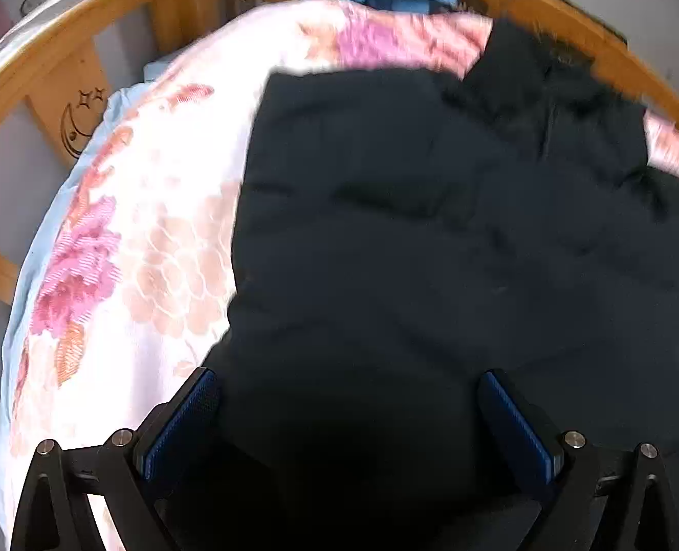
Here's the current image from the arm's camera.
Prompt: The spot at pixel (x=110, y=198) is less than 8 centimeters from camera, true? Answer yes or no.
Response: no

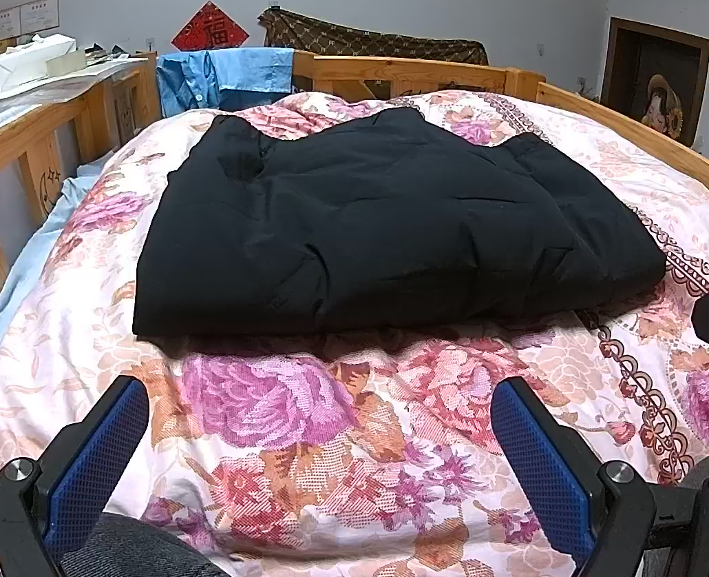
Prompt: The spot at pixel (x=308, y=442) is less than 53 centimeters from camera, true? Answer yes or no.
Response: yes

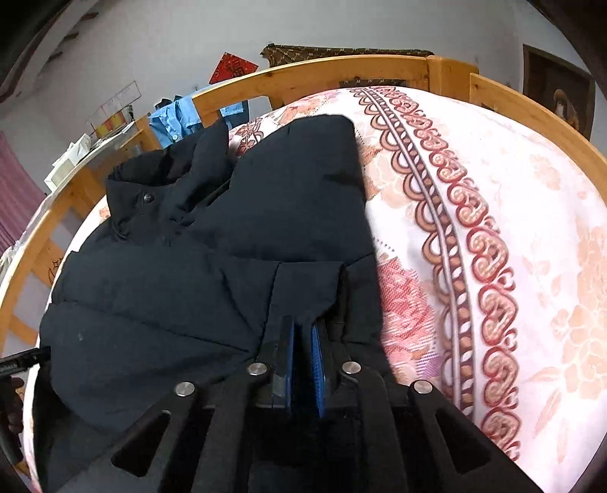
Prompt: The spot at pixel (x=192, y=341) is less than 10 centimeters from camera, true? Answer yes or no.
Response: no

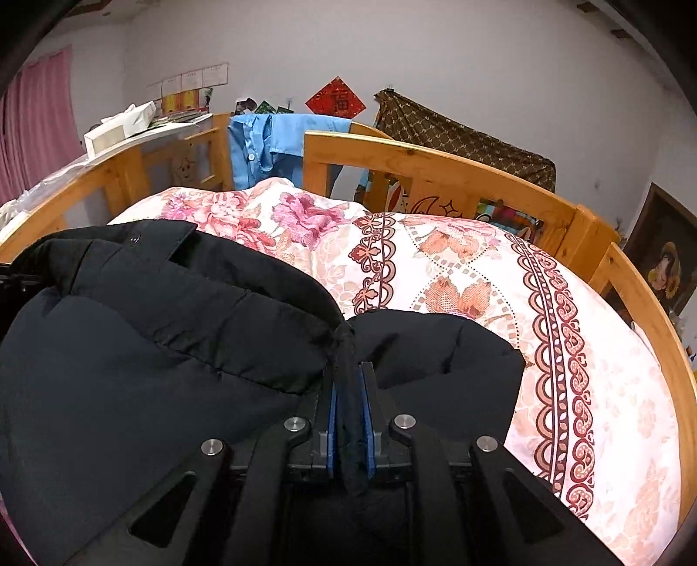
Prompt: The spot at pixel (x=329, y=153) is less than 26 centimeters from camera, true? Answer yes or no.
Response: no

